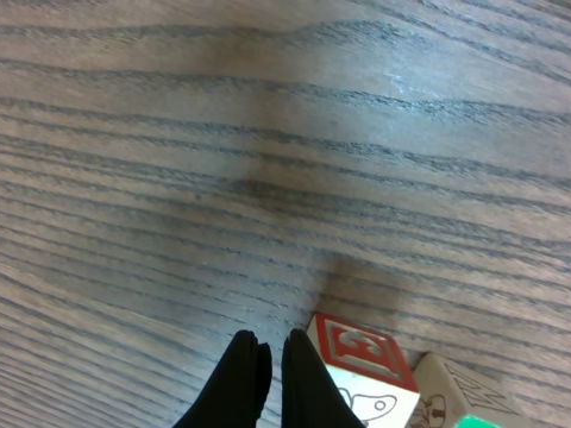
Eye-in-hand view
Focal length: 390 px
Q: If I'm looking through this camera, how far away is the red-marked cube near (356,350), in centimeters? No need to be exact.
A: 12 cm
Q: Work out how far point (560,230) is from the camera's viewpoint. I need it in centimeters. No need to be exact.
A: 13 cm
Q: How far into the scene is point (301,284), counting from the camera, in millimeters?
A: 135 mm
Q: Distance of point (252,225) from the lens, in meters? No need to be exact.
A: 0.13 m
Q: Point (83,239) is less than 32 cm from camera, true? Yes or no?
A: Yes
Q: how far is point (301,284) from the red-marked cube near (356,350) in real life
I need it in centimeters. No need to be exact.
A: 3 cm
